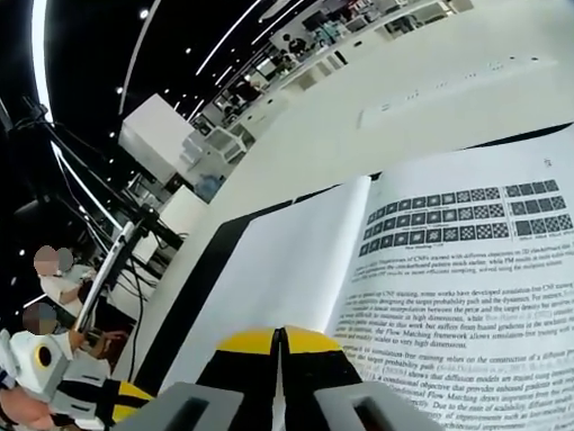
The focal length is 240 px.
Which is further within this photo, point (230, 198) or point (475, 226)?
point (230, 198)

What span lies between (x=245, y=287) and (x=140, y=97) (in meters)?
5.083

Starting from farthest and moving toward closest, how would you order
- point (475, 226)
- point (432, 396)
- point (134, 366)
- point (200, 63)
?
point (200, 63), point (134, 366), point (475, 226), point (432, 396)

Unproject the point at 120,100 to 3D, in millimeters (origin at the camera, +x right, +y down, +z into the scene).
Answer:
(-2934, -2121, 3136)

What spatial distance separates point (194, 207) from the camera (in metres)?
1.852

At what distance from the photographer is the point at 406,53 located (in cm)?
38.9

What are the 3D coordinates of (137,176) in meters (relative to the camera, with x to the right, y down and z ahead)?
(-3.112, -0.865, 4.246)

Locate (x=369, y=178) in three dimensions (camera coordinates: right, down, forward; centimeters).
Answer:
(6.8, -3.1, 18.6)

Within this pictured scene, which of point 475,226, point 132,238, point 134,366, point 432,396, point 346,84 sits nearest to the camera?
point 432,396

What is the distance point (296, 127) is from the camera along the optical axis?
525 mm

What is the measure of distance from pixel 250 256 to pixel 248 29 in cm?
581.9

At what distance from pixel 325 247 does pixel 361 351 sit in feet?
0.278

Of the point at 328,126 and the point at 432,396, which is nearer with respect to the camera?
the point at 432,396

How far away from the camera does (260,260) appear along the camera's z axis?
231 millimetres

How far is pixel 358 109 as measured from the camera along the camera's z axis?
339 mm

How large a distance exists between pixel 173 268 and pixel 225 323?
31.7cm

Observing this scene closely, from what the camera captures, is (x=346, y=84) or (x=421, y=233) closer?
(x=421, y=233)

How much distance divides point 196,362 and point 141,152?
4808 mm

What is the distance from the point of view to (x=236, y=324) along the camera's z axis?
184 mm

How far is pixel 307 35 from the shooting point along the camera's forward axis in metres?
4.082

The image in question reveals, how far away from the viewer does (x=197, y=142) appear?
3.410m

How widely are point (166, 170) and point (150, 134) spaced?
0.779 meters

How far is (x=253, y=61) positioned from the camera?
4517 millimetres
